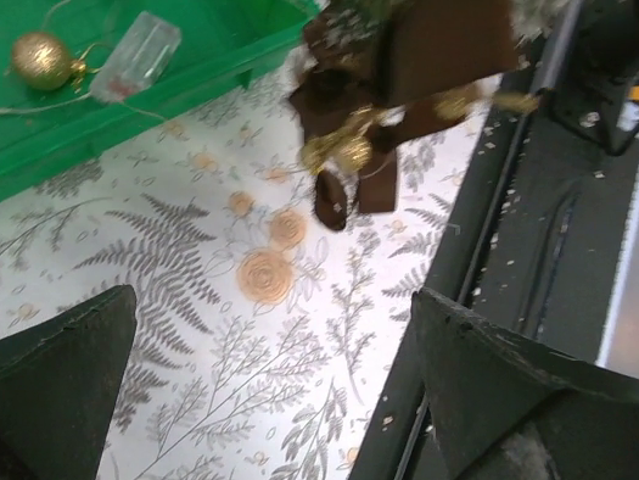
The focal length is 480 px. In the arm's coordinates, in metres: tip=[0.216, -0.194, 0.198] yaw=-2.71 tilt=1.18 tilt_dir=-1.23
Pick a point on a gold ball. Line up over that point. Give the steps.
Gold ball: at (41, 60)
Going straight down, the gripper lands at: (212, 347)
Error right in the picture ≈ -0.126 m
Error up in the picture ≈ 0.178 m
Picture right, in the arm's axes = (cos(yaw), sin(yaw)) = (cos(-2.71), sin(-2.71)) = (-0.908, -0.418)
Picture up, in the arm's axes = (-sin(yaw), cos(yaw)) = (0.418, -0.908)
Move = error right × picture right + error up × picture up = -0.126 × (-0.908, -0.418) + 0.178 × (0.418, -0.908) = (0.189, -0.109) m
New position = tip + move = (0.216, -0.194) + (0.189, -0.109) = (0.405, -0.303) m
Distance to move = √(0.189² + (-0.109)²) = 0.218 m
Lined up to begin with (within 0.02 m)? 0.218 ≥ 0.02, so no
